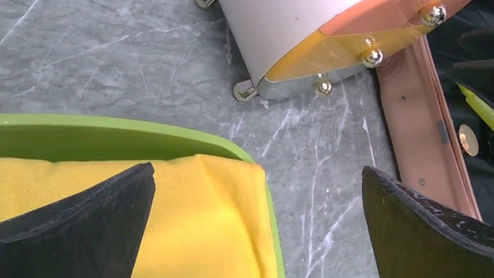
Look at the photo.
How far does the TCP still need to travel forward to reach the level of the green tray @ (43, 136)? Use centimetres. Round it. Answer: 7
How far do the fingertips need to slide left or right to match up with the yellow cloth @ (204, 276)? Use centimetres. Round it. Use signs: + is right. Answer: -4
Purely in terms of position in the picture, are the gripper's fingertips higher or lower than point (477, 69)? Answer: lower
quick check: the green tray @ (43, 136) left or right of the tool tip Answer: left
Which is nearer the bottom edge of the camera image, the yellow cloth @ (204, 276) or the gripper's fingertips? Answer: the yellow cloth @ (204, 276)
